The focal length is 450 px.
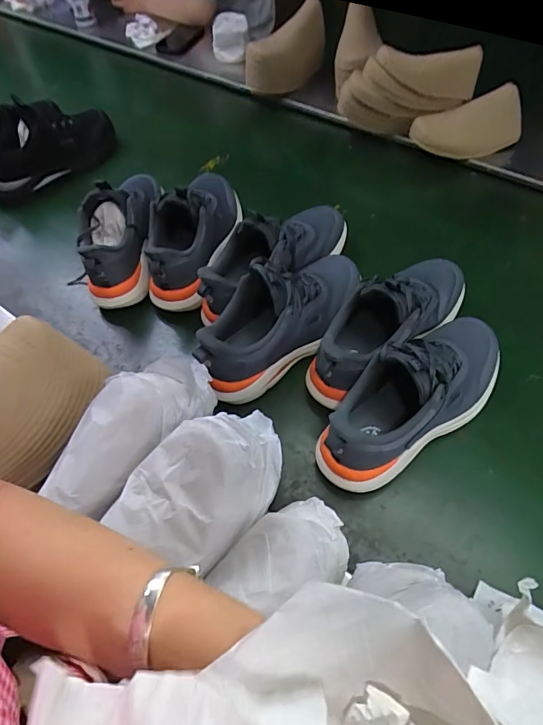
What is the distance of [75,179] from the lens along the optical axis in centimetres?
100.7

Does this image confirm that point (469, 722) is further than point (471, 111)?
No

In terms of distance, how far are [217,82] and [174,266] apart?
939 mm

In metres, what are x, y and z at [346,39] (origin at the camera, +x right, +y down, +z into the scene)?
(0.147, -0.639, 0.894)

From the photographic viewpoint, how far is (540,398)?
61.1 centimetres

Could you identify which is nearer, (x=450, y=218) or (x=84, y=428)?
(x=84, y=428)

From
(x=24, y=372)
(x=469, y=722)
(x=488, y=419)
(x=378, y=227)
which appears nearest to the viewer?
(x=469, y=722)

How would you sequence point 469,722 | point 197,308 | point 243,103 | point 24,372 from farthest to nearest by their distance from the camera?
1. point 243,103
2. point 197,308
3. point 24,372
4. point 469,722

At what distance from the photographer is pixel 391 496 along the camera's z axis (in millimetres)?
546

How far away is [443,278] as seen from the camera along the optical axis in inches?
24.73

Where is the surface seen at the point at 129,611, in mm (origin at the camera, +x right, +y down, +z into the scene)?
(-71, 125, 227)

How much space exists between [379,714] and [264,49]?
1014 millimetres

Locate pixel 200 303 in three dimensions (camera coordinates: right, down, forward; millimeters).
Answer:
(-110, -93, 706)

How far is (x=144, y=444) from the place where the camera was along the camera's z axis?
1.476 feet

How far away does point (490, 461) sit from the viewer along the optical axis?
0.56 m

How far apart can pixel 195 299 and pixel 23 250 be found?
0.49 metres

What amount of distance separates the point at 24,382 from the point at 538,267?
848 millimetres

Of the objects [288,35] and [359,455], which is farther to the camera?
[288,35]

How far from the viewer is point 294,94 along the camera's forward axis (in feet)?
3.24

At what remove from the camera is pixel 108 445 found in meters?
0.44

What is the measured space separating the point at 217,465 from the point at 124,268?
0.41 meters

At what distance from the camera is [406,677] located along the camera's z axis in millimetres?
143

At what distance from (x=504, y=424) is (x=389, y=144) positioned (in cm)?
56.6
